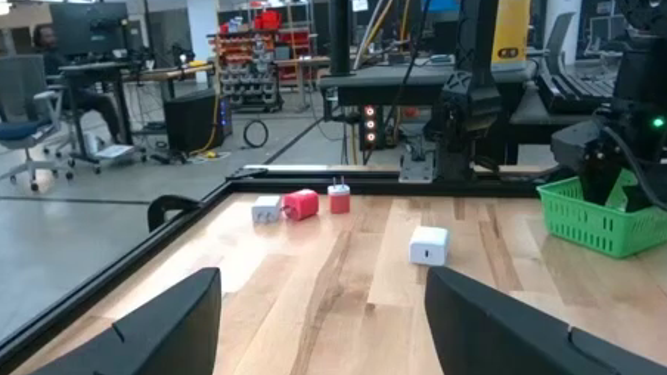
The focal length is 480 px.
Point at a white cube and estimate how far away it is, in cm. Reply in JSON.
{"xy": [431, 238], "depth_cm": 52.2}
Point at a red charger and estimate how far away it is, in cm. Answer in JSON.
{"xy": [300, 203], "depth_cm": 67.4}
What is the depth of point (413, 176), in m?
0.77
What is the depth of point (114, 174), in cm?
435.5
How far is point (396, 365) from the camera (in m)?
0.37
